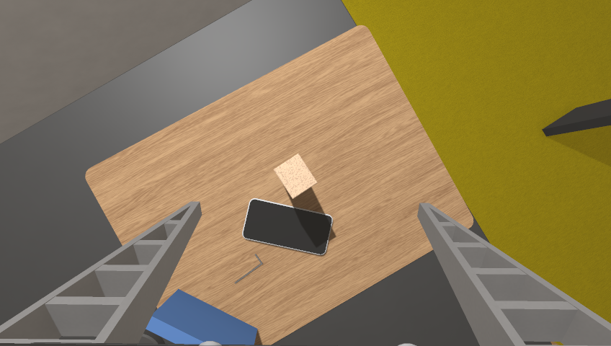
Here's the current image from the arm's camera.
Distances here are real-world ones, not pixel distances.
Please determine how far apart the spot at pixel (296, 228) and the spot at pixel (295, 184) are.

19.0 centimetres.

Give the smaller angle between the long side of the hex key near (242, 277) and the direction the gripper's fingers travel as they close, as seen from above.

36 deg.

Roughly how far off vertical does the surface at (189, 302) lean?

0 deg.

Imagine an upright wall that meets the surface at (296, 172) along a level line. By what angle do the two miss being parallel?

90 deg.

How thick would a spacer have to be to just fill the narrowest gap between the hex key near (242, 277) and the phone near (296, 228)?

2.3 centimetres.

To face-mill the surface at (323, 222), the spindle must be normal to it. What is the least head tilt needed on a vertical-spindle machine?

0 deg.

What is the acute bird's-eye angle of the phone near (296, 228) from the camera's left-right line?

13 deg.

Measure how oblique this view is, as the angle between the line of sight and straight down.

3 deg.

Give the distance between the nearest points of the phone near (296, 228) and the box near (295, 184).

2.2 centimetres.

